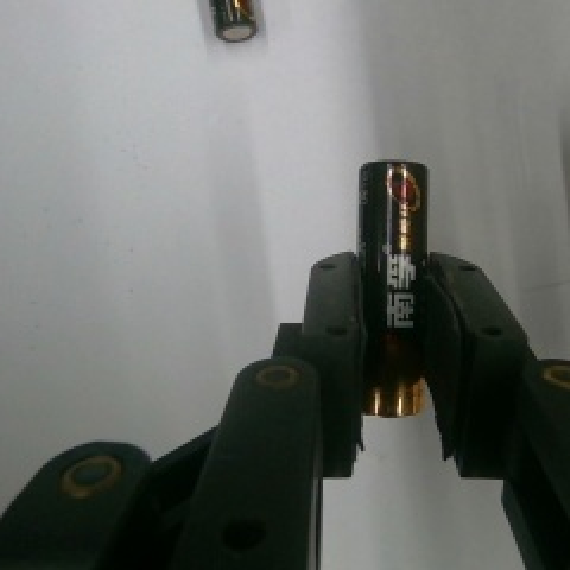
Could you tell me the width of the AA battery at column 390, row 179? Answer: 1.0 centimetres
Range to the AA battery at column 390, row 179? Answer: 8.8 centimetres
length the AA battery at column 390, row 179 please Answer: 4.5 centimetres
